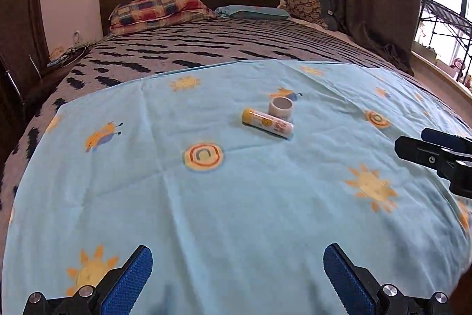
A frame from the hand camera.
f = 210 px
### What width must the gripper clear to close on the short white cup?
Approx. 1.2 in.

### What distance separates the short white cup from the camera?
Approx. 10.6 in.

